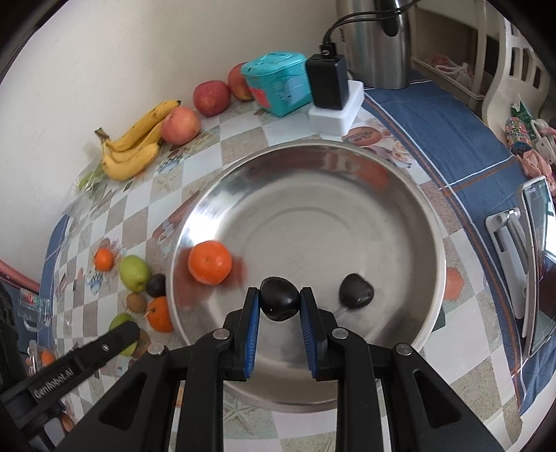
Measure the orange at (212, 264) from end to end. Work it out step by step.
Actual size ≈ 4.0 cm
Endpoints: (193, 246), (225, 277)
Size in the image = √((225 - 193)² + (277 - 246)²) = 45 px
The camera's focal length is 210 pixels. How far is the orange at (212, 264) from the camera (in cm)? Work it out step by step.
Depth = focal length · actual size / size in the image = 210 · 4.0 / 45 = 18.7 cm
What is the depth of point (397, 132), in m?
0.214
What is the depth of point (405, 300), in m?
0.138
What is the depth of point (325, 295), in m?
0.166
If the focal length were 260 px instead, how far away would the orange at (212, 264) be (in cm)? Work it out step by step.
Depth = focal length · actual size / size in the image = 260 · 4.0 / 45 = 23.1 cm
